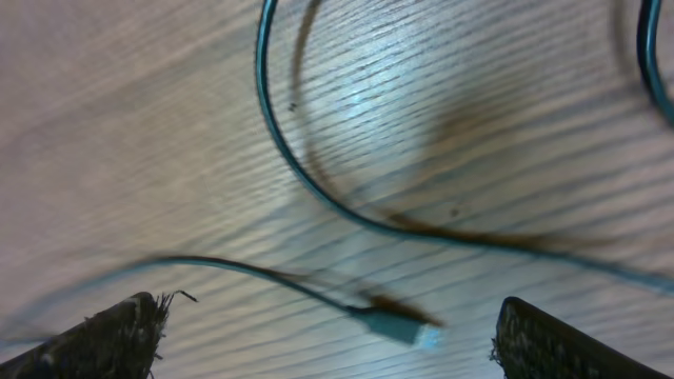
Input: Distance of pixel (204, 74) from the lens?
Output: 169 mm
Input: Checking: how far is pixel (381, 18) from my camera right now?
Output: 146 mm
Input: How far does the camera sit from pixel (82, 294)?
Output: 221 mm
Input: What's the distance between pixel (27, 164) and pixel (204, 74)?
Output: 136 mm
